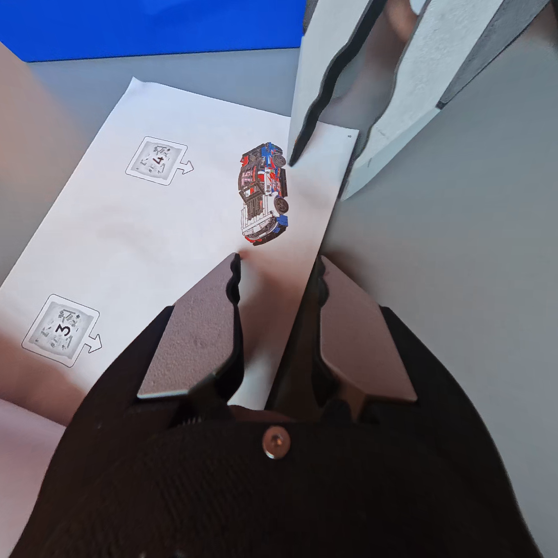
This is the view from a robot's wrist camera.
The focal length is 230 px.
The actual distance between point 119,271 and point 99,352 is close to 5.2 centimeters.
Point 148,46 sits 20.4 centimeters from the camera.
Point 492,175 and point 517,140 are 3.6 centimeters apart.
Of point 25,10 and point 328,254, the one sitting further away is point 25,10.
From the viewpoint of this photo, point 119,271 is 15.8 centimeters away.
